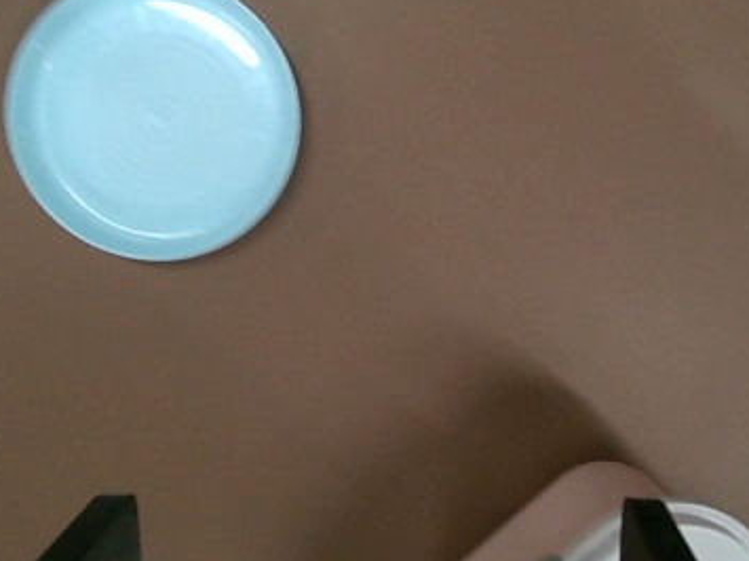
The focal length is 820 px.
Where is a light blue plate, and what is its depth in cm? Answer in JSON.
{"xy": [155, 110], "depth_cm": 53.7}
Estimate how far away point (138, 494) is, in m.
0.567
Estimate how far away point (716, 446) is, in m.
0.595
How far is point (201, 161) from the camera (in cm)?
54.2
